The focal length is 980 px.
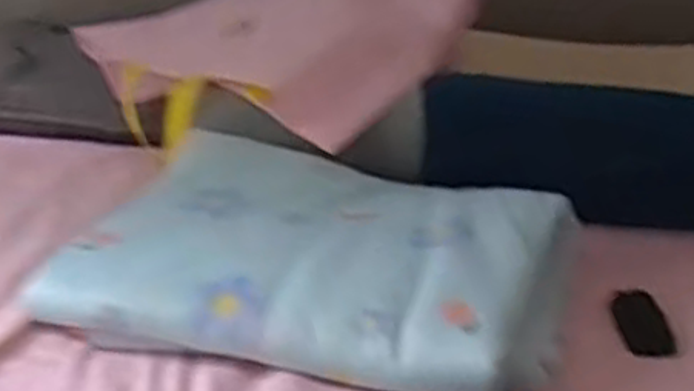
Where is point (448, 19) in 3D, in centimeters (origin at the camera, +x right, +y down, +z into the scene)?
(14.3, -24.6, 138.3)

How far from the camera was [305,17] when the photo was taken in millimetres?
1411

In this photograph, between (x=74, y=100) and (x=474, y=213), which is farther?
(x=74, y=100)

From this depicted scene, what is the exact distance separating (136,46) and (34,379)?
0.627 m

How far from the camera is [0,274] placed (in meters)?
1.144

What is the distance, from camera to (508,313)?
0.901 m

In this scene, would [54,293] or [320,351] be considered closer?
[320,351]

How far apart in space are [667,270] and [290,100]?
0.588 m

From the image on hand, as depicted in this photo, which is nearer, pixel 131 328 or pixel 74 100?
pixel 131 328

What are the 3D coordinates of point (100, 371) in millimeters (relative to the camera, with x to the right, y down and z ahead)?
(-241, 173, 967)

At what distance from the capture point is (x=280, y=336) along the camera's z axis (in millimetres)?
937

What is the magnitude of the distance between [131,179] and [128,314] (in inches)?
14.98

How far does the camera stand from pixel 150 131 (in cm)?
139.6

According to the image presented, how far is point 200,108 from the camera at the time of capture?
127.8 cm

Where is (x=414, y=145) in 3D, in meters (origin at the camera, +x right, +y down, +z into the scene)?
(0.089, -0.065, 1.283)

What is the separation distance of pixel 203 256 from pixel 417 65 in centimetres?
51.5

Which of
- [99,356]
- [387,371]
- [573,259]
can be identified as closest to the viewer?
[387,371]

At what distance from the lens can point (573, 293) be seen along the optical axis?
1088mm

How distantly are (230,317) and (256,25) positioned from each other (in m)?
0.597

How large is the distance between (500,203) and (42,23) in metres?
1.031

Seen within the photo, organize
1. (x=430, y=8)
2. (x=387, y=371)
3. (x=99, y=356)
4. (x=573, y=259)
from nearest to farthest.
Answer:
(x=387, y=371), (x=99, y=356), (x=573, y=259), (x=430, y=8)

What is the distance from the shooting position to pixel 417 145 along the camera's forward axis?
50.42 inches

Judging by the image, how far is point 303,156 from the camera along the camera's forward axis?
1.232 meters
